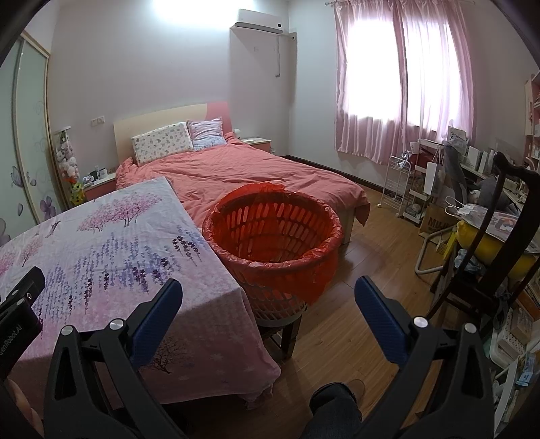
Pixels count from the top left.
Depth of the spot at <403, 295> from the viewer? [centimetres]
Close to 99.5 cm.
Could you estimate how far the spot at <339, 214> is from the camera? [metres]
Maybe 1.262 m.
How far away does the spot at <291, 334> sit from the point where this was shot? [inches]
Estimated at 24.4 in.
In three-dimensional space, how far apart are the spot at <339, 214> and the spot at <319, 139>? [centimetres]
approx 193.4 cm
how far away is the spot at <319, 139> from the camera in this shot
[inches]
I'd say 110.6 in.
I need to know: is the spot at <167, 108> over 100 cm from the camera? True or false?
true
